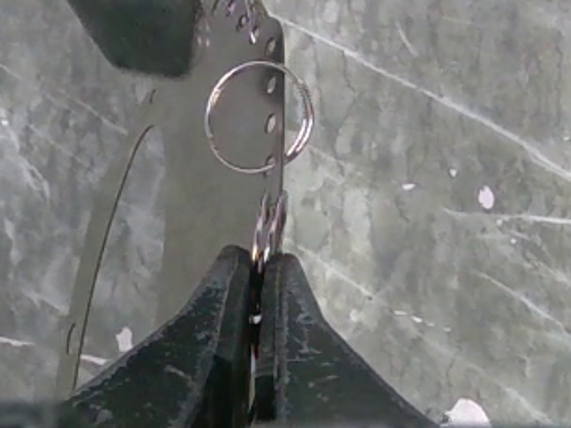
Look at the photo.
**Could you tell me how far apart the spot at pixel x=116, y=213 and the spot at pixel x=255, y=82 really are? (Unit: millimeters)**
151

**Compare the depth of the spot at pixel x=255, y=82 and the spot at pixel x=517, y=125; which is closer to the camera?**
spot at pixel x=255, y=82

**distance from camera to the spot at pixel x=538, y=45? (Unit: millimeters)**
309

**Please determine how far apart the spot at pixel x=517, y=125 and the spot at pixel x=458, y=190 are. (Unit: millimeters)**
35

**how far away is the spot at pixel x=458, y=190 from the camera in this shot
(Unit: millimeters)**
298

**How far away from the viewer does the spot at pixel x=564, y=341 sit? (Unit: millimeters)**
279

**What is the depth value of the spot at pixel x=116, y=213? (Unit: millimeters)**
312

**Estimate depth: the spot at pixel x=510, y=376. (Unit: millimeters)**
278

